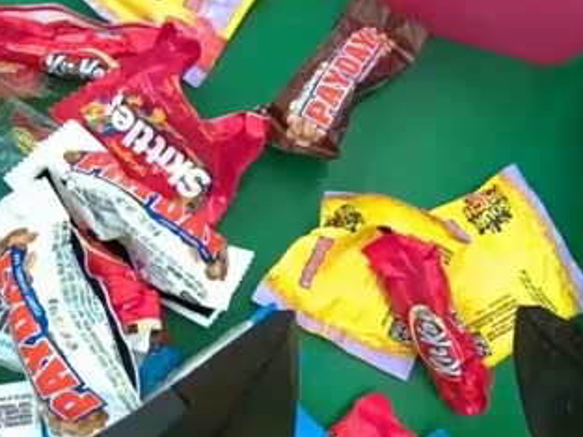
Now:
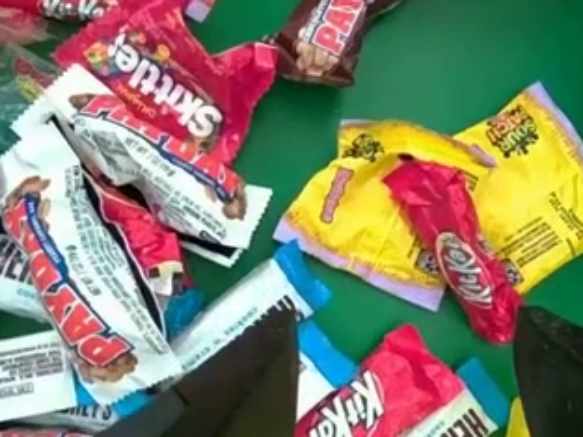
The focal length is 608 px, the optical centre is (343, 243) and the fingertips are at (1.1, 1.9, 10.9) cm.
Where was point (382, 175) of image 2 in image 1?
[361, 246]
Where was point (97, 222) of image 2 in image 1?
[81, 276]
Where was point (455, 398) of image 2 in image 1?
out of view
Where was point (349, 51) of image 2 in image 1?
[336, 125]
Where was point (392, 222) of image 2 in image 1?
[368, 291]
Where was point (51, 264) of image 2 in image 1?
[31, 317]
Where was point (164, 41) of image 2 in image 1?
[160, 105]
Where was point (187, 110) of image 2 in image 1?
[177, 171]
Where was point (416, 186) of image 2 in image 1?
[393, 258]
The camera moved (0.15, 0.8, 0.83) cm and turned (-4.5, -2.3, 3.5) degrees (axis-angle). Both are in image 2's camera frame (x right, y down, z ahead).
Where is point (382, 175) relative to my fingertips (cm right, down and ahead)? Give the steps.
In image 1: (361, 246)
Lens distortion: small
Without the rotation = (361, 246) rotated by (4.5, 2.3, -3.5) degrees = (384, 196)
Parallax in y = 196 - 175 = 21 px
Pixels from centre = 196 - 243 = -47 px
Depth = (focal length * move down - pixels from centre * move ahead) / parallax = (608 * 0.8 - (-47) * 0.83) / 21 = (486.4 - (-39.01)) / 21 = 525.41 / 21 = 25.0 cm
Right of the camera = (x - centre x) * depth / focal length = (382 - 343) * 25.0 / 608 = 1.6 cm
Down from the camera = (y - centre y) * depth / focal length = (175 - 243) * 25.0 / 608 = -2.8 cm
From the fingertips = (right, down, depth) - fingertips = (1.6, -2.8, 25.0) - (1.1, 1.9, 10.9) = (0.5, -4.7, 14.1) cm
Between the fingers? no
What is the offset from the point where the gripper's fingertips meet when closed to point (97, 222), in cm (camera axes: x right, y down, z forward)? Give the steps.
In image 1: (81, 276)
Lens distortion: small
Without the rotation = (81, 276) rotated by (4.5, 2.3, -3.5) degrees = (111, 243)
Parallax in y = 243 - 222 = 21 px
Pixels from centre = 243 - 243 = 0 px
Depth = (focal length * move down - pixels from centre * move ahead) / parallax = (608 * 0.8 - 0 * 0.83) / 21 = (486.4 - 0) / 21 = 486.4 / 21 = 23.2 cm
Right of the camera = (x - centre x) * depth / focal length = (97 - 343) * 23.2 / 608 = -9.4 cm
Down from the camera = (y - centre y) * depth / focal length = (222 - 243) * 23.2 / 608 = -0.8 cm
From the fingertips = (right, down, depth) - fingertips = (-9.4, -0.8, 23.2) - (1.1, 1.9, 10.9) = (-10.5, -2.7, 12.3) cm
Between the fingers? no
